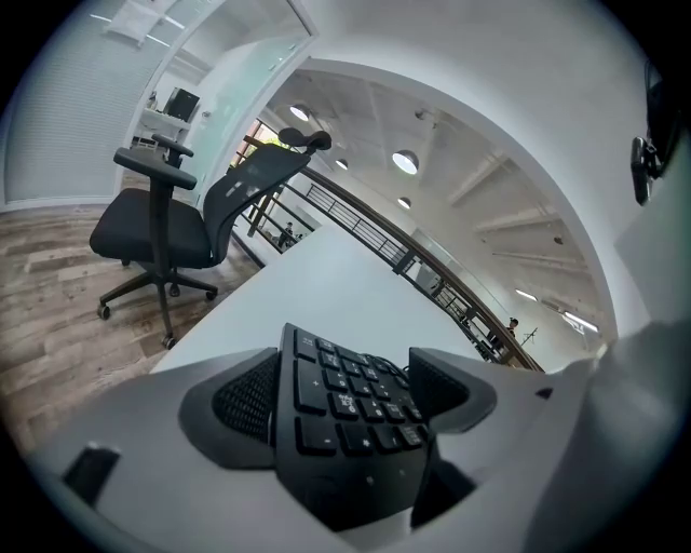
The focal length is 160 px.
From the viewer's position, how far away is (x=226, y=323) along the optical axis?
3.89 inches

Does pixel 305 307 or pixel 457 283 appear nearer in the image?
pixel 305 307

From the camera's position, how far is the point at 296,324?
14.7cm

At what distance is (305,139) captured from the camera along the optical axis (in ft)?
1.938

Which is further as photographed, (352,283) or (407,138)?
(407,138)

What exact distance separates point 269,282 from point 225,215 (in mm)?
579

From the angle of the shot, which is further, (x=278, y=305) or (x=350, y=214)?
(x=350, y=214)

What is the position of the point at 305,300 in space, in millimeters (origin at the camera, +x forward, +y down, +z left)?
(190, 33, 49)

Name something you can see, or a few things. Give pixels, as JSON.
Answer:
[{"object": "black swivel office chair", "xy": [162, 233]}]

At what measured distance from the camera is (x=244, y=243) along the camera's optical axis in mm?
1324

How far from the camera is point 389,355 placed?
202 mm

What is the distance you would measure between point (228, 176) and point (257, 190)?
0.380 metres

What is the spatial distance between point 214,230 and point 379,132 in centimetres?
491.7

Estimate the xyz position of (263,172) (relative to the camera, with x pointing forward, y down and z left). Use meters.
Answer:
(0.590, -0.433, 0.349)

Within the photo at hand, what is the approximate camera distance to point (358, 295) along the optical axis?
0.317 m

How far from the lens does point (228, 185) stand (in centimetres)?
63.8

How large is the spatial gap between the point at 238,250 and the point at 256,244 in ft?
0.583

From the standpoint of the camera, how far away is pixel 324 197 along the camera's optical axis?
584.0 centimetres
